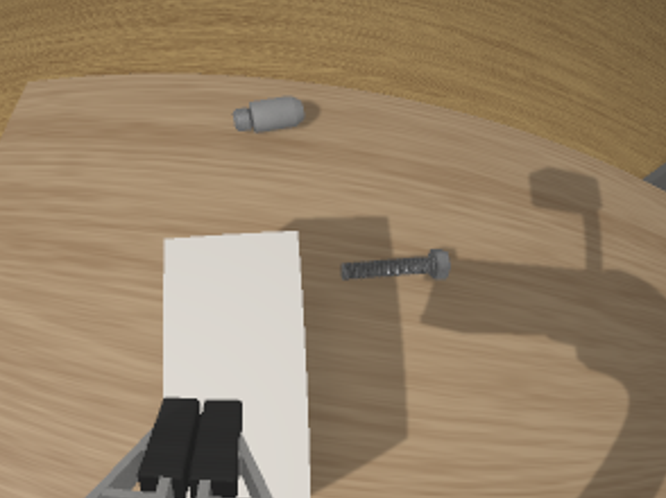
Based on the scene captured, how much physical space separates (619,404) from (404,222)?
242 millimetres

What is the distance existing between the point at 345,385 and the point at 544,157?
0.890 ft

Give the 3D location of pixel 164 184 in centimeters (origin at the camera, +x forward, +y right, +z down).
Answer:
(28.4, -12.3, -5.1)

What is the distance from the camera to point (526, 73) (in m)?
1.570

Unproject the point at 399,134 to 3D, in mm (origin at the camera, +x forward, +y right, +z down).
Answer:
(324, 56, -93)

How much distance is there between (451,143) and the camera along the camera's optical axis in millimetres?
329

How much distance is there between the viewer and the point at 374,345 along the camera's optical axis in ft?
0.866

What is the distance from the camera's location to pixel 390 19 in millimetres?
1562

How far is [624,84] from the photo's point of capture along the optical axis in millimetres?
1717

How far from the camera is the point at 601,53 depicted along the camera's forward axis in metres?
1.777

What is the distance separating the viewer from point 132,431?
22.3 centimetres

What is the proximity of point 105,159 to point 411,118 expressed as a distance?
0.822 feet

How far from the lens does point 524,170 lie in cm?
33.2

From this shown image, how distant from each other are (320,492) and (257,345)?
12.8 cm
